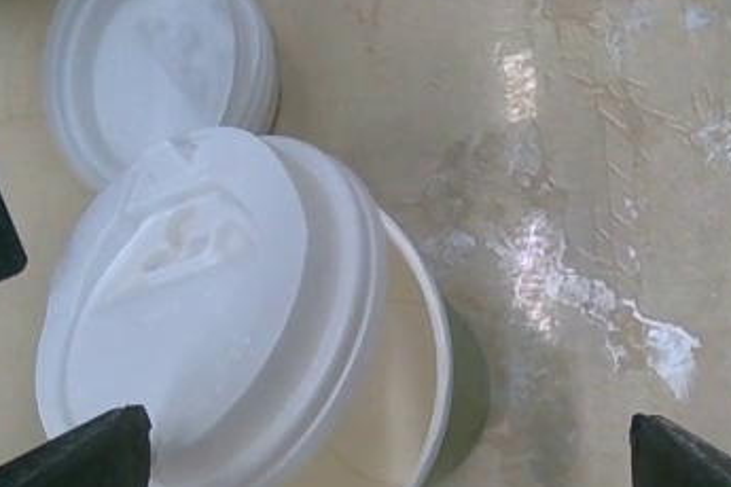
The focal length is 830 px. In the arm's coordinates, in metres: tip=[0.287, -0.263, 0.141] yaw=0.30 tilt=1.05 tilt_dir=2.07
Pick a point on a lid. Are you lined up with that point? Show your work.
Lid: at (145, 26)
Where the gripper would land if it went straight down: (410, 439)
Gap right in the image ≈ -0.135 m
Gap up in the image ≈ 0.152 m
Image right, in the arm's axes = (cos(yaw), sin(yaw)) = (cos(0.30), sin(0.30)) = (0.955, 0.296)
Image up, in the arm's axes = (-sin(yaw), cos(yaw)) = (-0.296, 0.955)
Move = gap right × image right + gap up × image up = -0.135 × (0.955, 0.296) + 0.152 × (-0.296, 0.955) = (-0.174, 0.105) m
Target = tip + move = (0.287, -0.263) + (-0.174, 0.105) = (0.113, -0.158) m
Length of the move = √((-0.174)² + 0.105²) = 0.203 m
Lined up (within 0.02 m)? 0.203 ≥ 0.02, so no
